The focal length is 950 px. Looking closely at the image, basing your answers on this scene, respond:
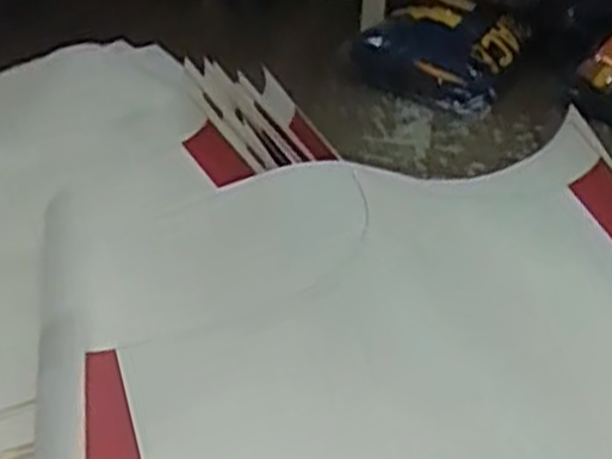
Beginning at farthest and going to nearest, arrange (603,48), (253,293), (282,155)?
(603,48) > (282,155) > (253,293)

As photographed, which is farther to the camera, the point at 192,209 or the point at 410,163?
the point at 410,163

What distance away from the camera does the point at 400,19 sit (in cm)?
114.4

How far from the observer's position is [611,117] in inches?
43.21

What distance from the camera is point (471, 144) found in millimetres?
1087

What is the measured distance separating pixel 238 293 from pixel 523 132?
1.478ft

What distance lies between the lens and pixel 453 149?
1.080 m

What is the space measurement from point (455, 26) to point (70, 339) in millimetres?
652

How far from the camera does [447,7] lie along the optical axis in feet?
3.939

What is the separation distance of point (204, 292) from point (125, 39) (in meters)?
0.478

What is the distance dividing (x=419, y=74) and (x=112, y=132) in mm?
388

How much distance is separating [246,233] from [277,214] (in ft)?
0.108

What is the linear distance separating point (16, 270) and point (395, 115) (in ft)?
1.635

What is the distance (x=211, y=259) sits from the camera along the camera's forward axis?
850mm

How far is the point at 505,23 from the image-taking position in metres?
1.181

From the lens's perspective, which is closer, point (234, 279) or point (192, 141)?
point (234, 279)

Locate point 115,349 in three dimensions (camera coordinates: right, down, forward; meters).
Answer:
(-0.155, 0.098, 0.767)

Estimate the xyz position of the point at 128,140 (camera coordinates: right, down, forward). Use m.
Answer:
(-0.187, -0.094, 0.998)

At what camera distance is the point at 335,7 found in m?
1.316

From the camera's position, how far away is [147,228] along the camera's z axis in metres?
0.880

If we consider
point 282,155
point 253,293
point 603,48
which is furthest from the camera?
point 603,48

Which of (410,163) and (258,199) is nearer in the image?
(258,199)

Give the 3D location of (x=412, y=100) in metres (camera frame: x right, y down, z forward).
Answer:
(0.128, -0.155, 1.144)
